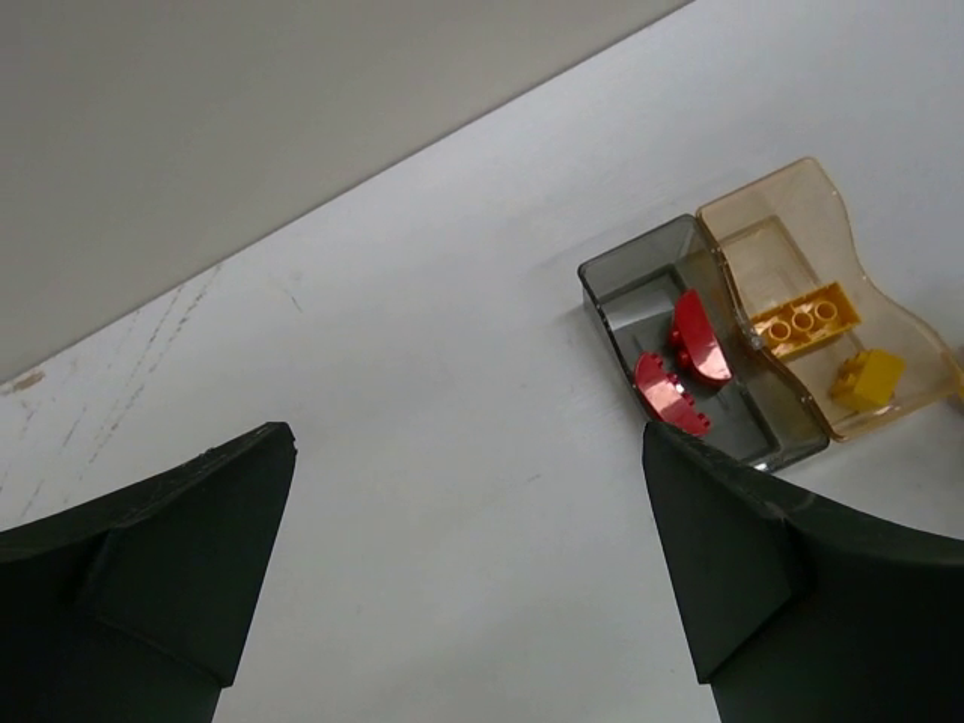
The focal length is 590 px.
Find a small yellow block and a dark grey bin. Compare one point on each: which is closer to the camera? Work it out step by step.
Small yellow block: pixel (866, 375), depth ≈ 35.3 cm
Dark grey bin: pixel (640, 288), depth ≈ 42.1 cm
Depths: 35.3 < 42.1
Answer: small yellow block
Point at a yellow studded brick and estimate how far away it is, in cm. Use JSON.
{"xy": [806, 320], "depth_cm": 37.8}
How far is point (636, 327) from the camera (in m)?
0.42
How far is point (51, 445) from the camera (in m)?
0.47
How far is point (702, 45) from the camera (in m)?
0.46
